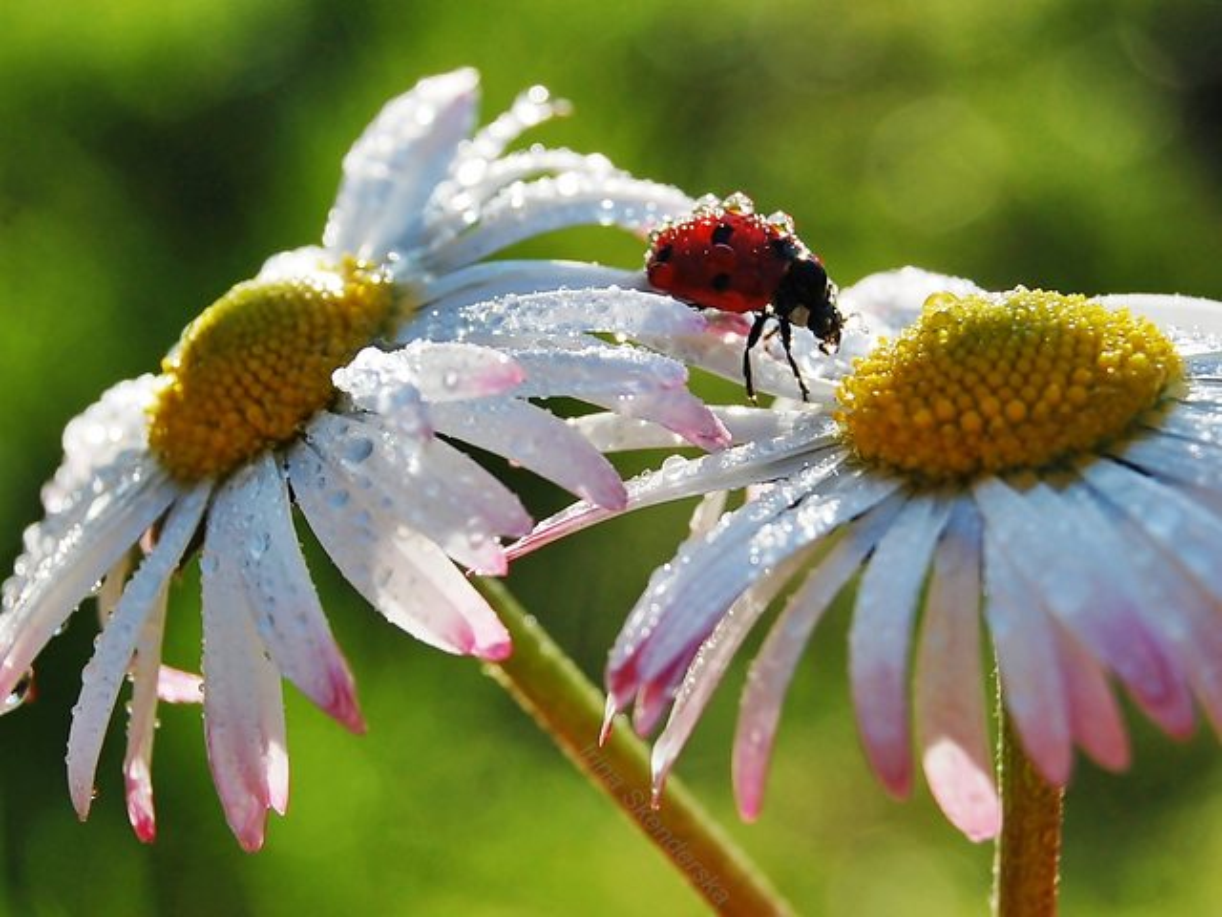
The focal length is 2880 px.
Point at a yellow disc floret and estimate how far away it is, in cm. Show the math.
Location: (1001, 384)
Endpoints: (837, 415), (1173, 354)
Size in pixels = sqrt((1173 - 837)^2 + (415 - 354)^2) = 341 px
Real size: about 1.0 cm
Depth = focal length * real size / size in pixels = 2880 * 1.0 / 341 = 8.4 cm
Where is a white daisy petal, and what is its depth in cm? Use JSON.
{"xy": [957, 684], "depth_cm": 7.7}
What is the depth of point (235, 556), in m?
0.089
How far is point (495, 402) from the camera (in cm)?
8.4
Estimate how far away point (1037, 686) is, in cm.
7.3
